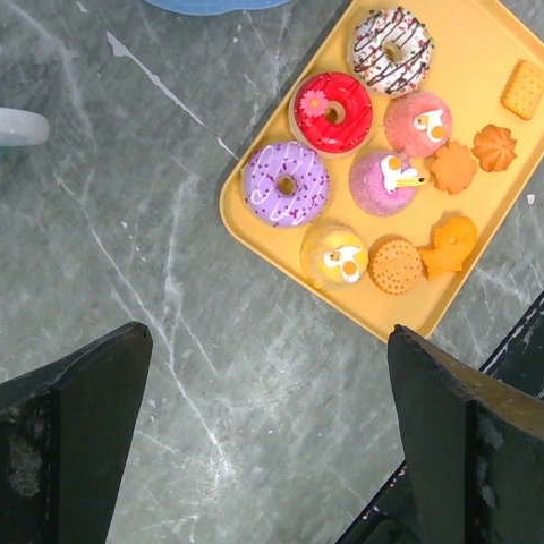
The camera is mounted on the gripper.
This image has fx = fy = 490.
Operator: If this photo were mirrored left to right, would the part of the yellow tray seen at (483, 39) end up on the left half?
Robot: yes
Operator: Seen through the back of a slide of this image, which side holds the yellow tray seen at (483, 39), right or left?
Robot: left
